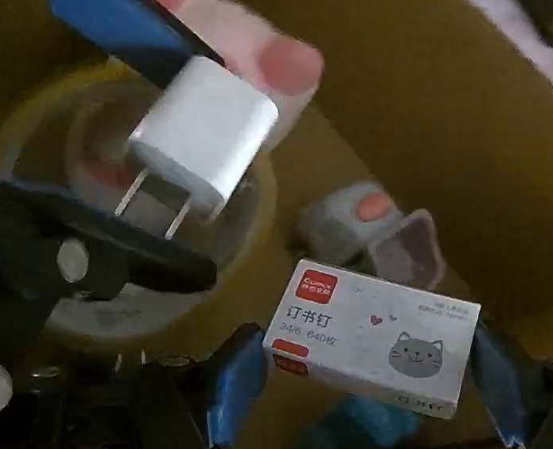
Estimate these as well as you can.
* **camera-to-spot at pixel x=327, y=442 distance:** 21 centimeters
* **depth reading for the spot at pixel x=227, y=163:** 13 centimeters
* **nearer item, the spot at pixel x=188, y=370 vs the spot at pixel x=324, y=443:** the spot at pixel x=188, y=370
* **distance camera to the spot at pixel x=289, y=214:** 27 centimeters
